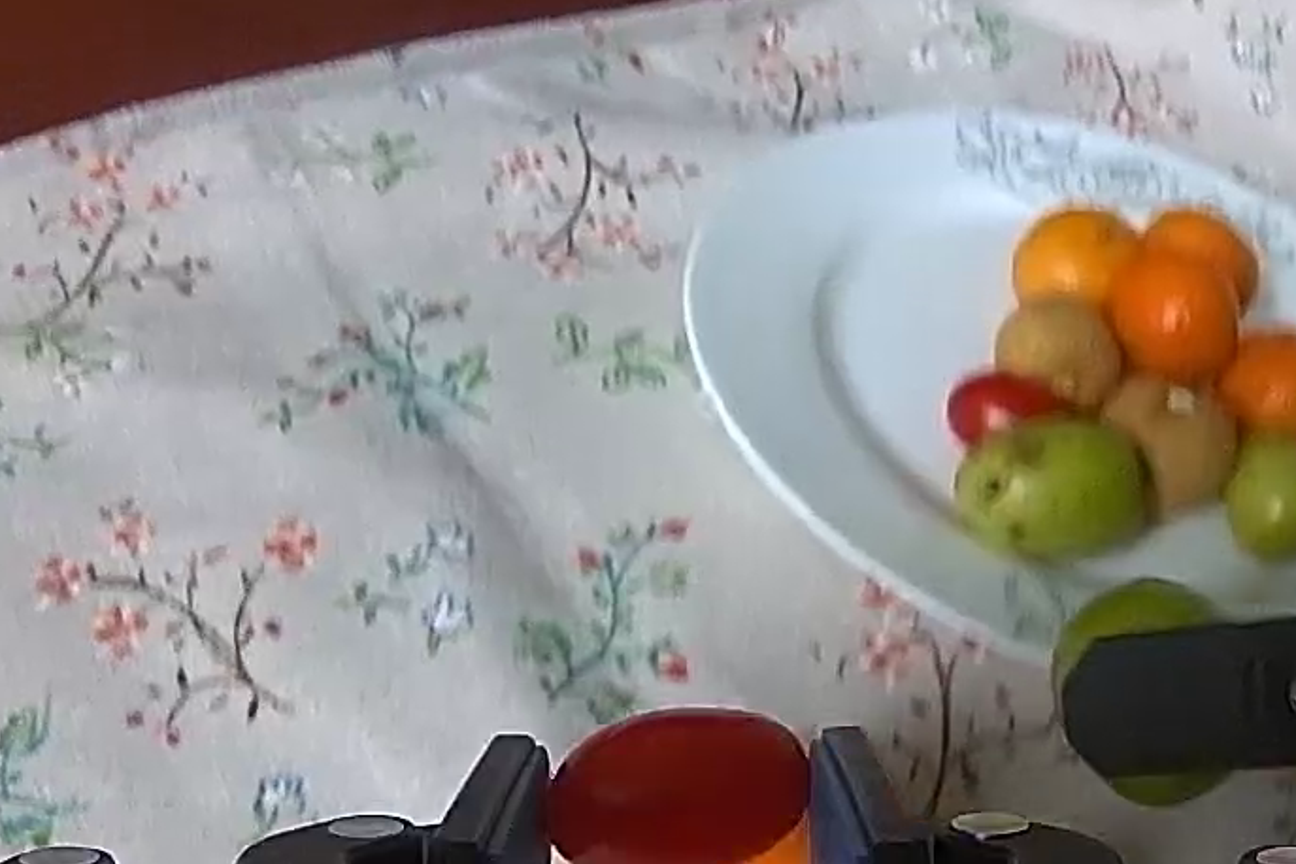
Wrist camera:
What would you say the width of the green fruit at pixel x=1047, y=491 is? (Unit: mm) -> 38
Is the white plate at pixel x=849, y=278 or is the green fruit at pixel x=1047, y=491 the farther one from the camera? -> white plate
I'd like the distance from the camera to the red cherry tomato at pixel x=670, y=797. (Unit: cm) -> 15
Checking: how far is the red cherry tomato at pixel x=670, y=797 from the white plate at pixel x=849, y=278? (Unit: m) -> 0.21
